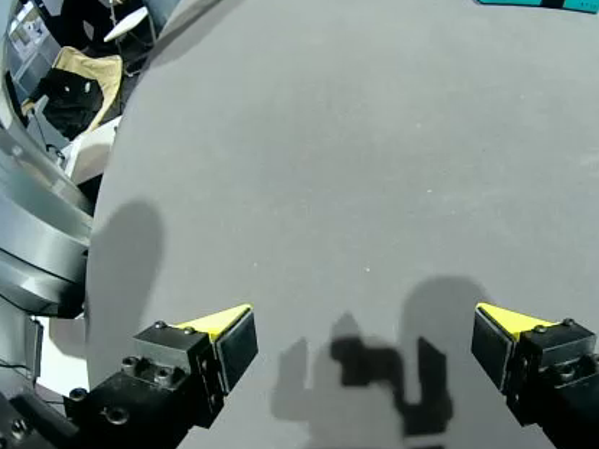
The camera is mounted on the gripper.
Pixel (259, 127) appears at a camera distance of 33.0 cm.
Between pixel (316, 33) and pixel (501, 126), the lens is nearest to pixel (501, 126).
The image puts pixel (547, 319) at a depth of 17.7 cm.
